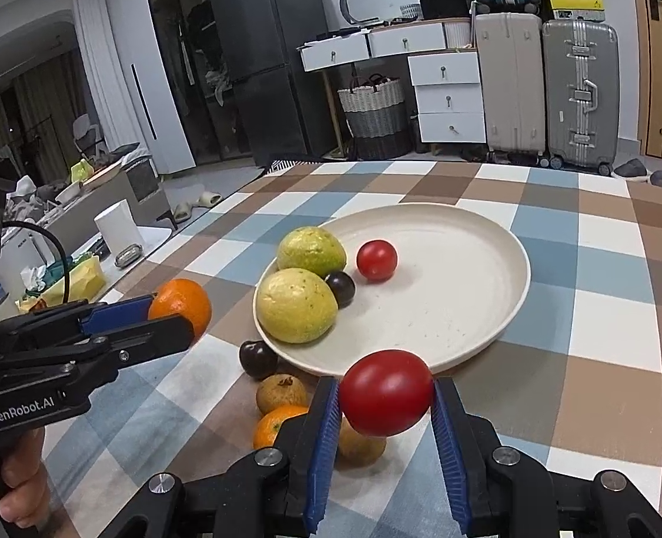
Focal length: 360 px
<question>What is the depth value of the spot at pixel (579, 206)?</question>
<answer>Roughly 30.2 cm.</answer>
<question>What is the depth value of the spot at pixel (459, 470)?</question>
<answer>Roughly 6.6 cm.</answer>
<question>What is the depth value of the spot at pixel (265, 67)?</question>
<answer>Roughly 248.8 cm.</answer>
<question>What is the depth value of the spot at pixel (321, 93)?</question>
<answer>Roughly 264.7 cm.</answer>
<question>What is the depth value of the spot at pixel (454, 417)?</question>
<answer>Roughly 8.2 cm.</answer>
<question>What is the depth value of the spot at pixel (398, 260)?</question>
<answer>Roughly 28.9 cm.</answer>
